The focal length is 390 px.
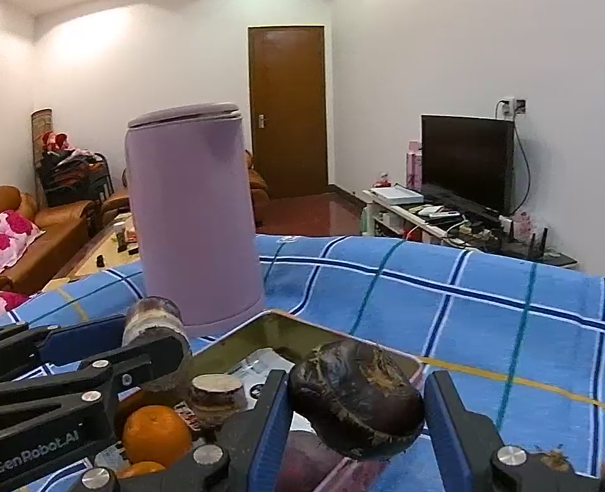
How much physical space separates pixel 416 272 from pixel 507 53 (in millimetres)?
1721

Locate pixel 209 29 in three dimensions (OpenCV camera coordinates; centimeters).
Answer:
(-111.0, -242.0, 378.4)

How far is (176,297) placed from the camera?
0.378 metres

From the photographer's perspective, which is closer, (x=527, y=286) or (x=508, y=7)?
(x=527, y=286)

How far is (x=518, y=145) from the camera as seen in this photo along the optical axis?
1.559m

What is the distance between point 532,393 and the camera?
9.67 inches

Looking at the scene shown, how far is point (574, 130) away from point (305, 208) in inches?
117.20

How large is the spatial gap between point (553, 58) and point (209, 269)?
64.86 inches

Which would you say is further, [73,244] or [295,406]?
[73,244]

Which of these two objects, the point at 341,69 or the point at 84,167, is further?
the point at 341,69

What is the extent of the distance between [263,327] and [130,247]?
1.673m

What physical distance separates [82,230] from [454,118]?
9.433 feet

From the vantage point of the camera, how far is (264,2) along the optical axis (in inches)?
150.10

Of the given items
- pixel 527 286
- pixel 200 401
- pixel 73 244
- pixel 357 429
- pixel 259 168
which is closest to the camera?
pixel 357 429

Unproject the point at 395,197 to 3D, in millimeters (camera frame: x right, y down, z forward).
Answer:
(544, -294, 2236)

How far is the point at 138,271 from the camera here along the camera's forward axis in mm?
495

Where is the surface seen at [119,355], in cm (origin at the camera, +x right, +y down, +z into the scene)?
(-7.9, 4.4, 14.7)

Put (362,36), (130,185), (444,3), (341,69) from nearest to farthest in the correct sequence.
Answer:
(130,185) → (444,3) → (362,36) → (341,69)

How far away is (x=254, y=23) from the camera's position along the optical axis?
12.679ft

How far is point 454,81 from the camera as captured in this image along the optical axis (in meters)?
1.985

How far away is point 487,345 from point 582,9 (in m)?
1.562

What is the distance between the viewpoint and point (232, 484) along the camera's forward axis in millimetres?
67

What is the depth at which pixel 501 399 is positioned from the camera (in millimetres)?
250
